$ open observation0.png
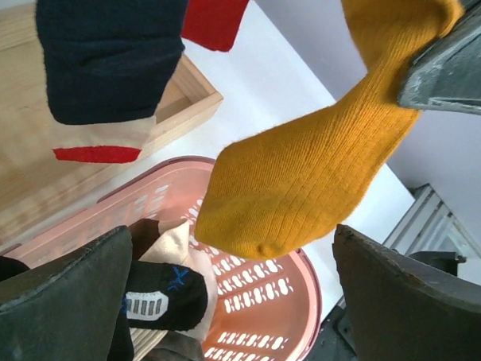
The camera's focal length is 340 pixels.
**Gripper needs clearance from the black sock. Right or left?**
right

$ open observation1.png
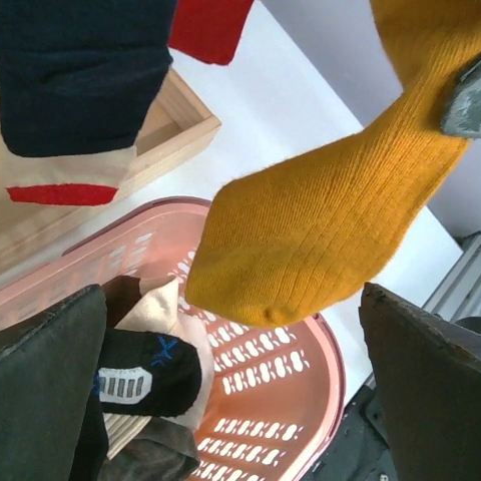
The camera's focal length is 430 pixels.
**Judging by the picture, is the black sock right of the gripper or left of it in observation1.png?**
left

